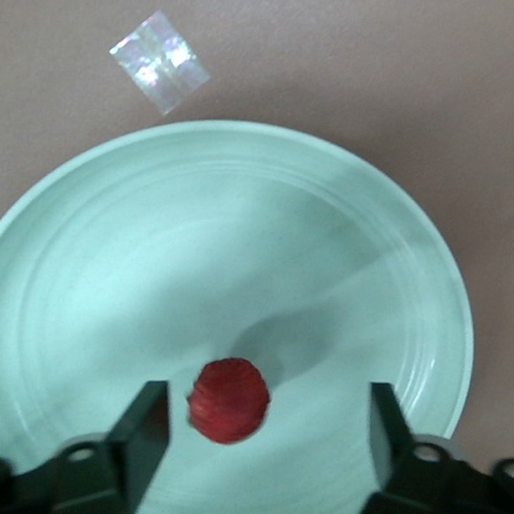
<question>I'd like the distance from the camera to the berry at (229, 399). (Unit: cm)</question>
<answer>18.7 centimetres</answer>
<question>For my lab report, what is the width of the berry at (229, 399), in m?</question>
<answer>0.031 metres</answer>
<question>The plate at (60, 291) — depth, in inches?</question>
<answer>7.5 inches</answer>
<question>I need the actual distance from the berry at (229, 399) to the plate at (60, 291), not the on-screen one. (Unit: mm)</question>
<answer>80 millimetres</answer>
